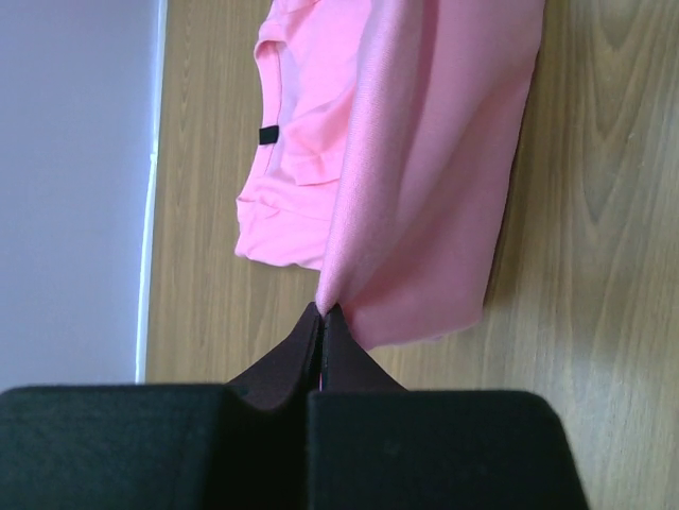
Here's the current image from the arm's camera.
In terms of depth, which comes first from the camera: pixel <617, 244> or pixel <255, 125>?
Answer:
pixel <617, 244>
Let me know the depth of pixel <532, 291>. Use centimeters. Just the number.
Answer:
24.2
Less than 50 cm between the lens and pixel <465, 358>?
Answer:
yes
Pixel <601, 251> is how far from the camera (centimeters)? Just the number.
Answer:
21.9
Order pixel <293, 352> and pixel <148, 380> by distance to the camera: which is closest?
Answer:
pixel <293, 352>
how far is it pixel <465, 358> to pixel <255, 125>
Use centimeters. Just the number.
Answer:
29.5
